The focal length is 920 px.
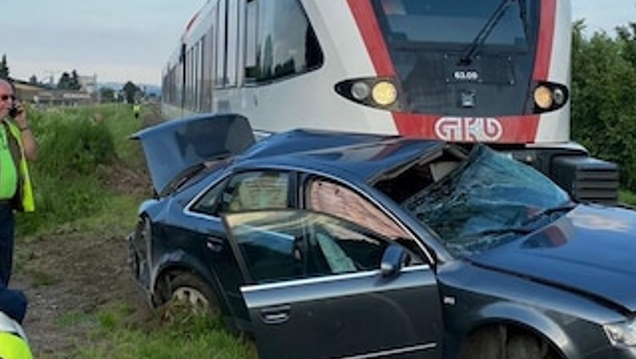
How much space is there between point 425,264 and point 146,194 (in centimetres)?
1265

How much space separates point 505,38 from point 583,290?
4040mm

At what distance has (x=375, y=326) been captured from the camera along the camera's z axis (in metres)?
5.16

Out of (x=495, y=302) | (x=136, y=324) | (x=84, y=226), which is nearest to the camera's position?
(x=495, y=302)

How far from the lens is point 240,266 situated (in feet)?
19.3

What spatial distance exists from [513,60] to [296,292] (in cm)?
381

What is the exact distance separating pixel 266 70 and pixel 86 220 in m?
5.66

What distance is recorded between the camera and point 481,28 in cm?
818

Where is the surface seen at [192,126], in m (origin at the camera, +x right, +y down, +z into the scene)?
(-1.17, -0.50, 8.66)

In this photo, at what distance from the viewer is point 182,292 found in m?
6.87

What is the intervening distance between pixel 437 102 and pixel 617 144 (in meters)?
29.0

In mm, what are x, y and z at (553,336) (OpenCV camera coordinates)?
(1169, 775, 4573)

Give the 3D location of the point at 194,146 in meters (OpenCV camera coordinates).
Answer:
(-1.12, -0.30, 8.44)

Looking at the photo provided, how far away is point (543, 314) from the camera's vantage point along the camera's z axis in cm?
464

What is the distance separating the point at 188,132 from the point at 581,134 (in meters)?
31.4

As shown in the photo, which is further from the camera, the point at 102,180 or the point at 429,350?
the point at 102,180

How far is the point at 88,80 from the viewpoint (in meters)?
60.1

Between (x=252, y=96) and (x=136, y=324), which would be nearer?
(x=136, y=324)

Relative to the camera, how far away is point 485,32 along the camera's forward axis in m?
8.16

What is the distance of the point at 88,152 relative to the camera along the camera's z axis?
18.7 meters

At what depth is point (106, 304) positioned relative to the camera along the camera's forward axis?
8.46m

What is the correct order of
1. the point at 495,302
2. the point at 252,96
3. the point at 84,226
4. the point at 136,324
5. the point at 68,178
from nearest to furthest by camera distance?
the point at 495,302 < the point at 136,324 < the point at 252,96 < the point at 84,226 < the point at 68,178

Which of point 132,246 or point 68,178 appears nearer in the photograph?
point 132,246
